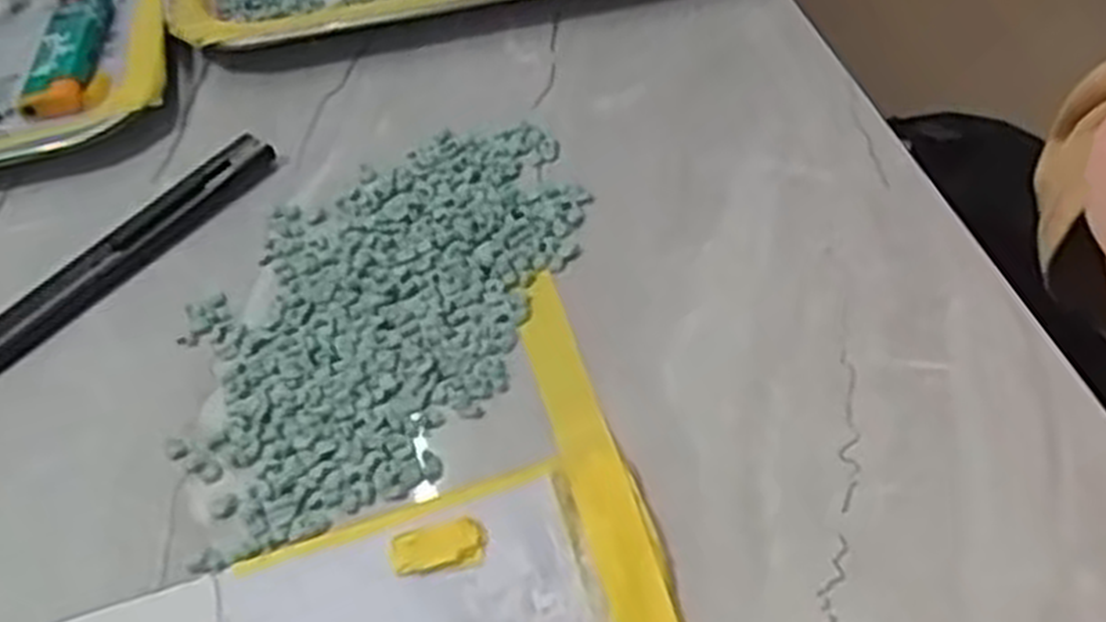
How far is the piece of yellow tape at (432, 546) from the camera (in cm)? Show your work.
Edges: (389, 557), (486, 535)
Actual size ≈ 2.6 cm
Size in the image = √((486 − 389)² + (557 − 535)²) = 99 px
Focal length ≈ 1120 px
Distance from the camera = focal length × actual size / size in the image = 1120 × 2.6 / 99 = 29.4 cm
